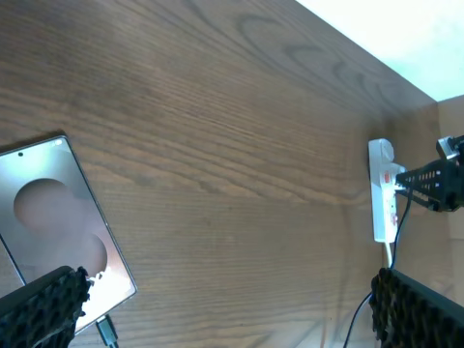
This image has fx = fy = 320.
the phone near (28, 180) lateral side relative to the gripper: Left.
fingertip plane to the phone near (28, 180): 15.6 cm.
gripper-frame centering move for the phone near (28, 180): 16.4 cm to the left and 4.5 cm down.
